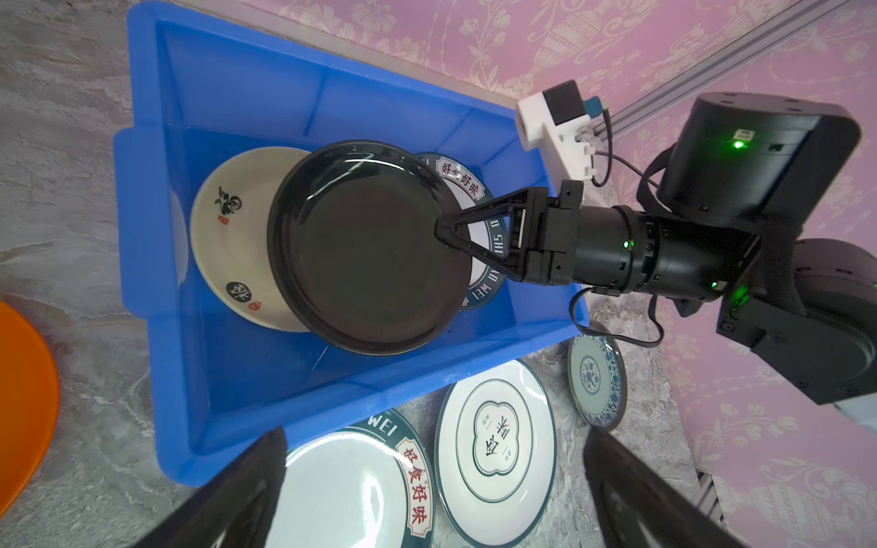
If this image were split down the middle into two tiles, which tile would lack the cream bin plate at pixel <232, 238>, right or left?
right
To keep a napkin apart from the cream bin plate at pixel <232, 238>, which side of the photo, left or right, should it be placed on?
right
